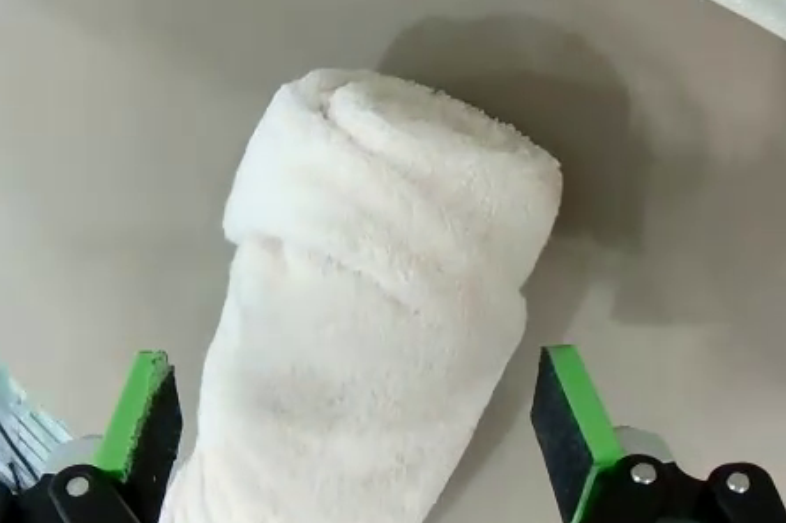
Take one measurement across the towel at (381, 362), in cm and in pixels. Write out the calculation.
True size ≈ 6.7 cm
Opposite edges: (221, 316), (492, 394)
Size in the image = √((492 − 221)² + (394 − 316)²) = 282 px
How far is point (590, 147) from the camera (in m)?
0.17
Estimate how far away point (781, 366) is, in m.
0.15
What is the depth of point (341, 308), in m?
0.13
